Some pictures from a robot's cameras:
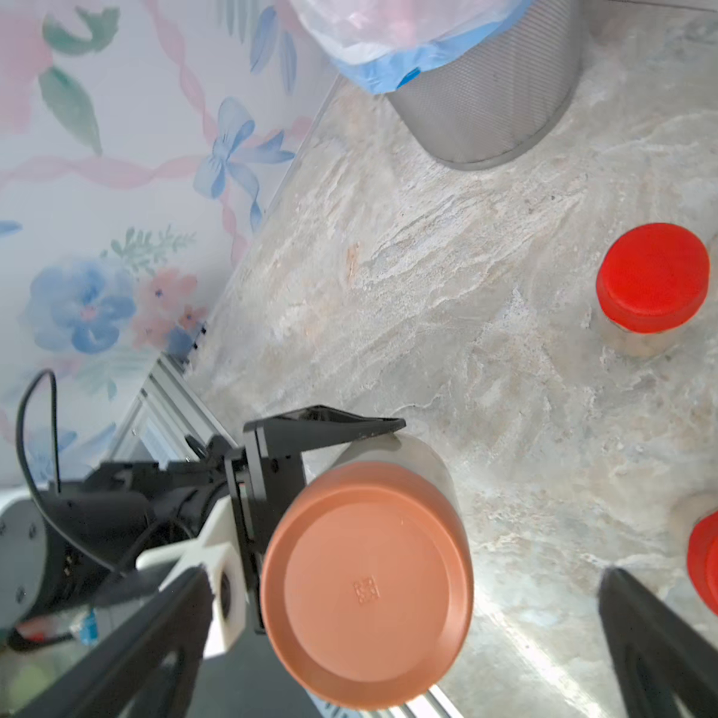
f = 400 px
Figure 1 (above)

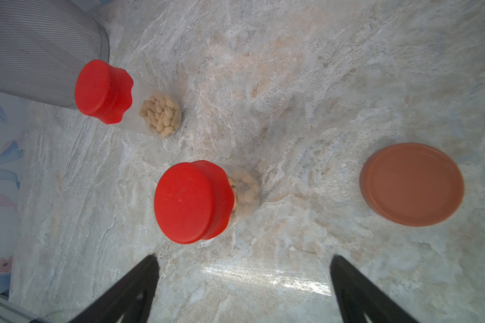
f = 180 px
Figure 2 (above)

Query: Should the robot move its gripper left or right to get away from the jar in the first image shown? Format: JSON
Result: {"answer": "left"}
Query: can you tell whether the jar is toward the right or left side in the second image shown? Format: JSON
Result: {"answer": "left"}
